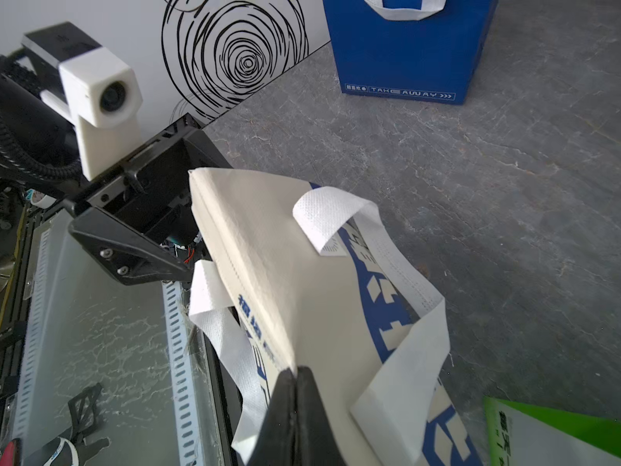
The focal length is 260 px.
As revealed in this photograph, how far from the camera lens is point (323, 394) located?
93 millimetres

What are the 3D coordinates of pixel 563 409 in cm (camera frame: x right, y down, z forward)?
(24.2, 15.8, 26.6)

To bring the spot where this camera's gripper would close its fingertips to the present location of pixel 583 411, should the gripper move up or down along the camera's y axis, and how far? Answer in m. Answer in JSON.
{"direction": "down", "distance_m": 0.106}

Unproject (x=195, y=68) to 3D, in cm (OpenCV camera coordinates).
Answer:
(-25.4, -33.8, 55.7)

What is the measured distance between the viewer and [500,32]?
0.432 metres

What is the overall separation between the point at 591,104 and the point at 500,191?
0.153 metres

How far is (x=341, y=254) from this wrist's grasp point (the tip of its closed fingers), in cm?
6.3

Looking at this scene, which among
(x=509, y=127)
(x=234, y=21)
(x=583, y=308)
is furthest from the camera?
(x=234, y=21)

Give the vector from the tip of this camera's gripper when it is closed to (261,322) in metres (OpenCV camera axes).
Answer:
(-0.014, -0.018, 0.006)

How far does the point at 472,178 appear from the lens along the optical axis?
1.201ft

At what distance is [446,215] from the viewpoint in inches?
14.15

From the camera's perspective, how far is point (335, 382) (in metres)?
0.099

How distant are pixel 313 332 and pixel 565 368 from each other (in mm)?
318

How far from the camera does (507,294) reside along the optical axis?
311 millimetres

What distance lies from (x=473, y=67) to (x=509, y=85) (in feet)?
0.299

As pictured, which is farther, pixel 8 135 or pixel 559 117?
pixel 559 117

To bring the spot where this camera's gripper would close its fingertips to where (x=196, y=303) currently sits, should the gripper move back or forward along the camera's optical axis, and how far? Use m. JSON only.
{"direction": "forward", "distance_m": 0.042}

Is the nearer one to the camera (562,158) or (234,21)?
(562,158)

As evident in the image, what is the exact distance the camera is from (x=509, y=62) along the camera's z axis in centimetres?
40.9

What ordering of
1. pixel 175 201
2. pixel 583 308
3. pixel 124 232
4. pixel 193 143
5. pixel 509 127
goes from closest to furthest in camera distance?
1. pixel 124 232
2. pixel 193 143
3. pixel 175 201
4. pixel 583 308
5. pixel 509 127

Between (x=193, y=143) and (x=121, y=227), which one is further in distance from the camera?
(x=193, y=143)

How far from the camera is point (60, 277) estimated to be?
56.9cm

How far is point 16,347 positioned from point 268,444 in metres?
0.821

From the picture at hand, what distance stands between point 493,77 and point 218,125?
1.677 feet

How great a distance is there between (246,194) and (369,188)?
0.307 metres

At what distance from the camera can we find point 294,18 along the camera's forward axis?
1.831 feet

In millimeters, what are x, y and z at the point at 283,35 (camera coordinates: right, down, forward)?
(-62, -411, 576)
